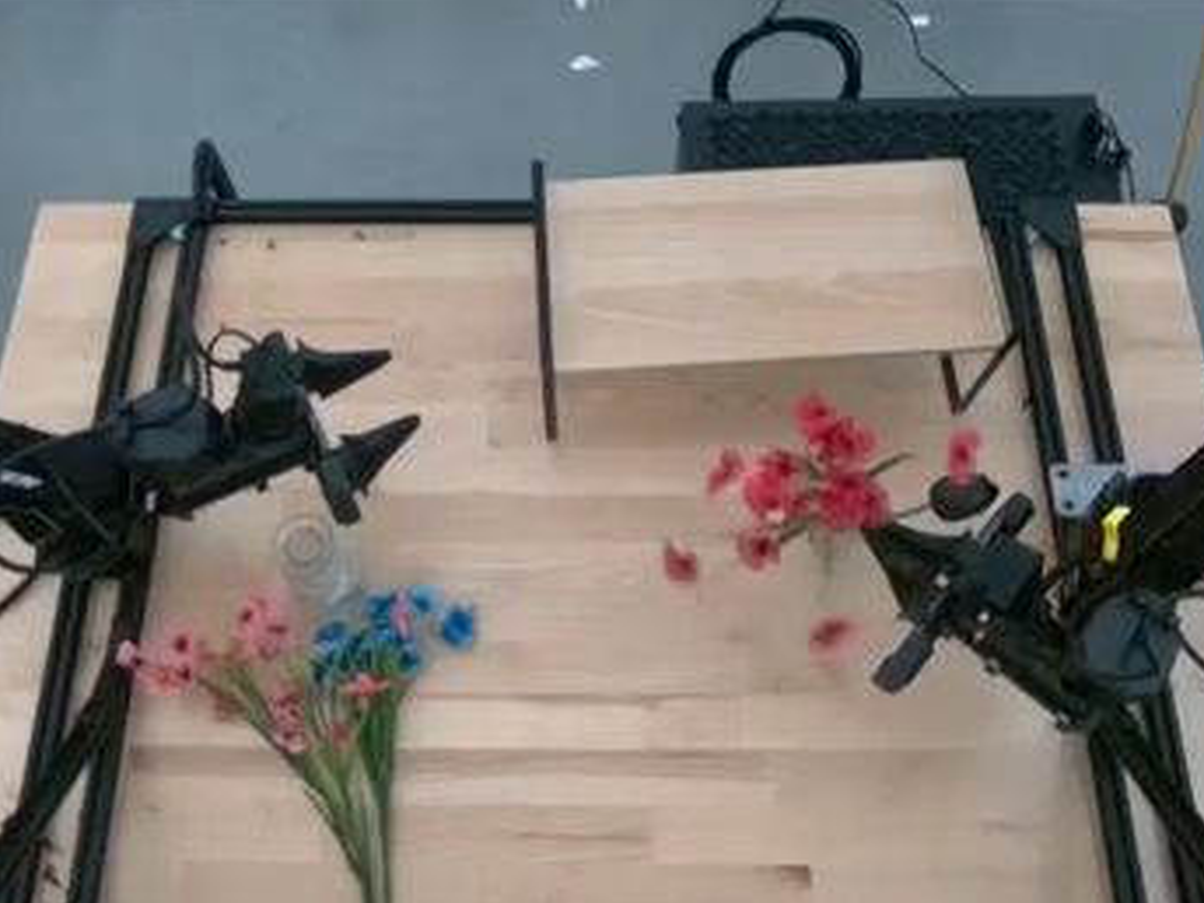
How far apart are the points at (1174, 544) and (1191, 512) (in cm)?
2.9
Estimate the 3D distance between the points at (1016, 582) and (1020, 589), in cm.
0.5
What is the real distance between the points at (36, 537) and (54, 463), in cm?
10.1
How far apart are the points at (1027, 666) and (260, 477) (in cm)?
59.8
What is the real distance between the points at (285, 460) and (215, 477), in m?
0.06
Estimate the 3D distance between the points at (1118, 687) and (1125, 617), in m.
0.04
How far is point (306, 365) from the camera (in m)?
0.94
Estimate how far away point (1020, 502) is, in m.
0.83
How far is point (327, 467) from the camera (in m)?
0.87
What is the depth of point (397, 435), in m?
0.91
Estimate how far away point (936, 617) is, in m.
0.80
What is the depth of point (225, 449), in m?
0.89
